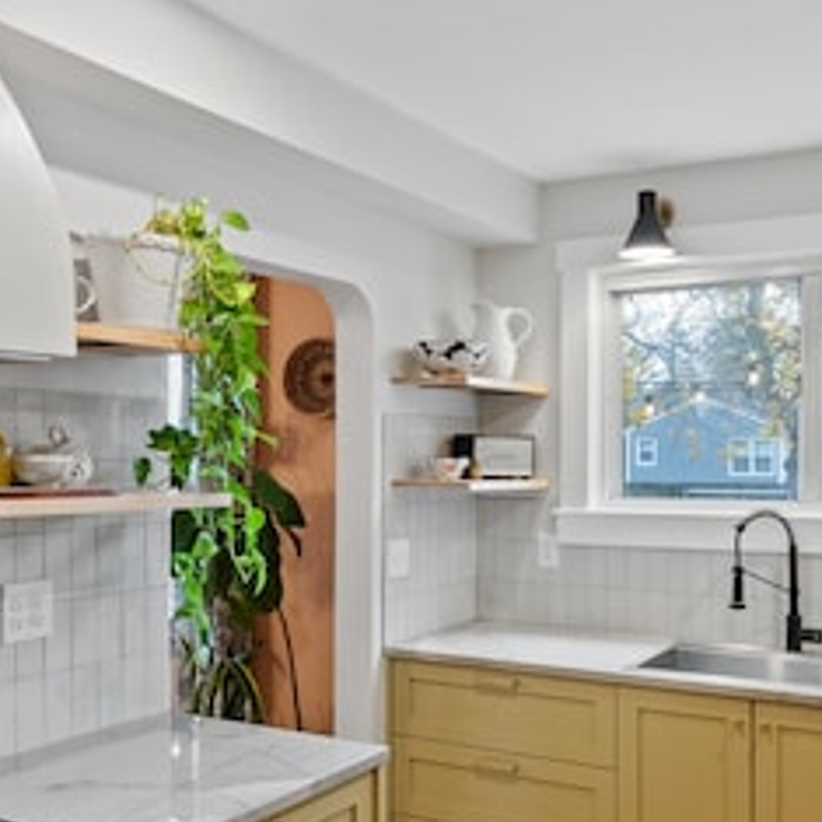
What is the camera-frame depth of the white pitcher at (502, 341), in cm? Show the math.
Edges: (502, 305), (502, 380)
Actual size parallel to the image plane: about 25.0 cm
Size in the image = 380 - 305 = 75 px
Focal length: about 1090 px
Depth = focal length * actual size / size in the image = 1090 * 25.0 / 75 = 363.3 cm
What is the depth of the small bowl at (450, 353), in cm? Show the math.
Edges: (413, 352), (488, 356)
Actual size parallel to the image plane: about 24.0 cm
Size in the image = sqrt((488 - 413)^2 + (356 - 352)^2) = 75 px
Depth = focal length * actual size / size in the image = 1090 * 24.0 / 75 = 348.8 cm
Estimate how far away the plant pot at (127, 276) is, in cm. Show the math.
Edges: (83, 263), (186, 263)
Actual size parallel to the image plane: about 20.2 cm
Size in the image = 186 - 83 = 103 px
Depth = focal length * actual size / size in the image = 1090 * 20.2 / 103 = 213.8 cm
